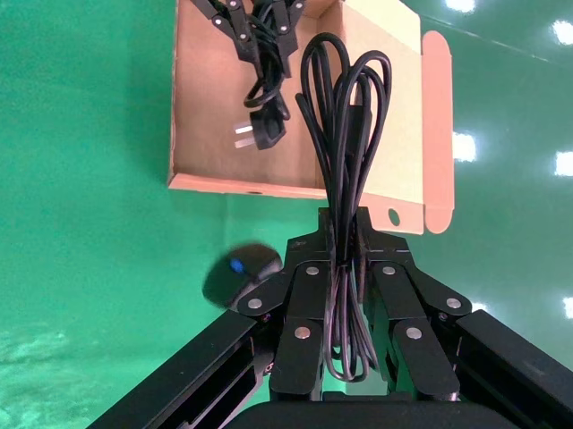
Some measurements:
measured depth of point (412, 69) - 51.9 cm
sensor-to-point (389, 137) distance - 49.8 cm
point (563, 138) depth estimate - 67.7 cm
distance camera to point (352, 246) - 14.3 cm
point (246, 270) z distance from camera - 43.4 cm
